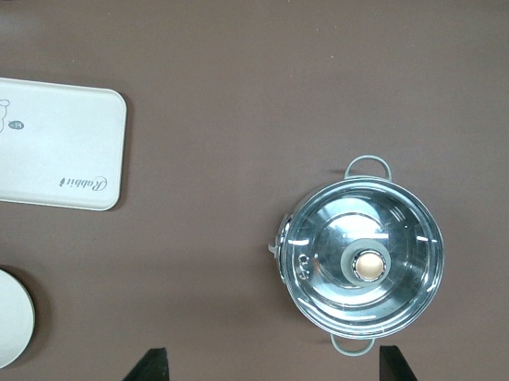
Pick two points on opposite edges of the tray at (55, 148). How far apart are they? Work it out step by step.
True span ≈ 22.2 cm
Edge pixels: (53, 205), (65, 85)
Span in pixels = √((65 - 53)² + (205 - 85)²) = 121 px
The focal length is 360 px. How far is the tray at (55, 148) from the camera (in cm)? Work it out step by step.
Distance = focal length · true span / span in pixels = 360 · 22.2 / 121 = 66.0 cm
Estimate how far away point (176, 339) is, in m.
0.675
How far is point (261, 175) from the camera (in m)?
0.656
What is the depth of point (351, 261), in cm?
50.6
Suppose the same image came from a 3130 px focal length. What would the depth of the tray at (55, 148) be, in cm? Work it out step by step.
Distance = focal length · true span / span in pixels = 3130 · 22.2 / 121 = 574.3 cm
